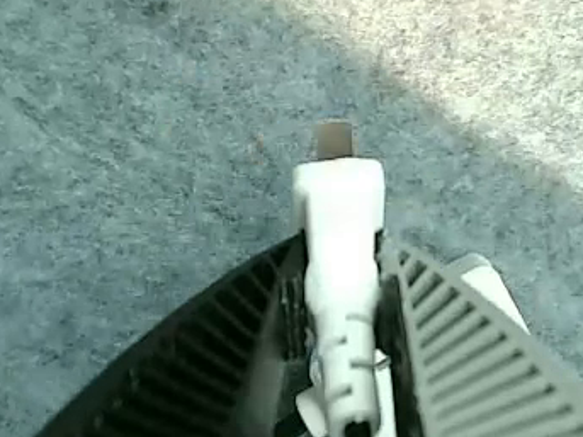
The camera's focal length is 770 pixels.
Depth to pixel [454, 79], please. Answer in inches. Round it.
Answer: 7 inches
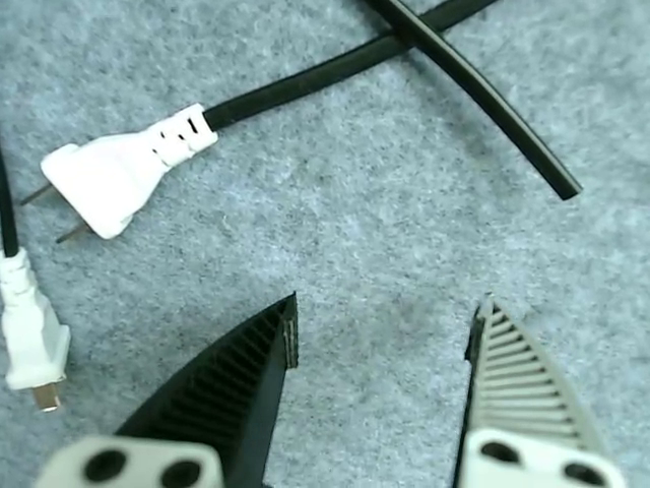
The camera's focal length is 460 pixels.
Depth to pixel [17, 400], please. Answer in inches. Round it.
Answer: 7 inches
